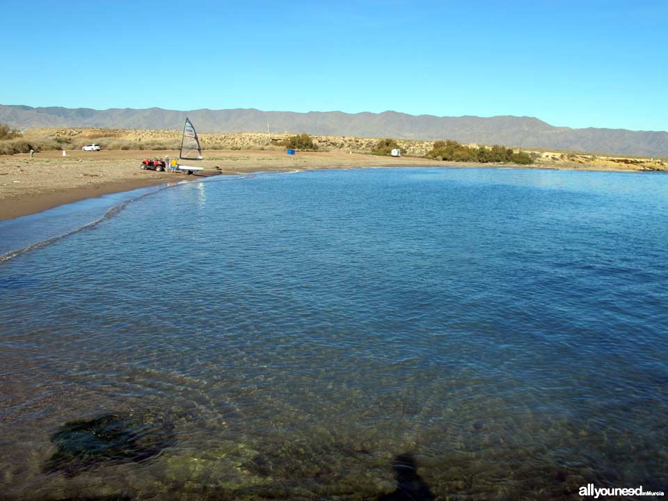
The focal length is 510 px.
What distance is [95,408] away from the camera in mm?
7133

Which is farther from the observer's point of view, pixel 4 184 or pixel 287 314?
pixel 4 184

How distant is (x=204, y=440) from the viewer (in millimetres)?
6488

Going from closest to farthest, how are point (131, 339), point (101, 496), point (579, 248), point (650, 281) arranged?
point (101, 496) → point (131, 339) → point (650, 281) → point (579, 248)

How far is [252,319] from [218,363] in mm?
2103

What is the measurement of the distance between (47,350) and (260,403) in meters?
4.26

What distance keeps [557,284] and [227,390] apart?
1006 centimetres

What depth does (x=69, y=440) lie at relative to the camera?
635cm

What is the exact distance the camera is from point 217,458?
6133 mm

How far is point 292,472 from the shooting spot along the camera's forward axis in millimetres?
5949

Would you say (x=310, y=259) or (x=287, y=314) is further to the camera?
(x=310, y=259)

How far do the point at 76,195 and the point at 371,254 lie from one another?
19.9 metres

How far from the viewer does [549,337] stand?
10234mm

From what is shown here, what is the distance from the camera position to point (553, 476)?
6.04 meters

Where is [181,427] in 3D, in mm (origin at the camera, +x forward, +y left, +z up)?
(6754, 2033, -2368)

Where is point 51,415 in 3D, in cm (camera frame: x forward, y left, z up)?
(690, 387, -225)

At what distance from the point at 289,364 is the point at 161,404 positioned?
224 centimetres

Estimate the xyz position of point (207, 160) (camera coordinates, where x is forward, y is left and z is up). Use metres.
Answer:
(58.34, 14.59, 10.41)

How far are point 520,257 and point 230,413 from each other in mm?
12928

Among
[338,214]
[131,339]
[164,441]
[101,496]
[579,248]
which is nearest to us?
[101,496]

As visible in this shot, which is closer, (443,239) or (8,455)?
(8,455)

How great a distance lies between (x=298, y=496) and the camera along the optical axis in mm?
5551

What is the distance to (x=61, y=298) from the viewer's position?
11.7m
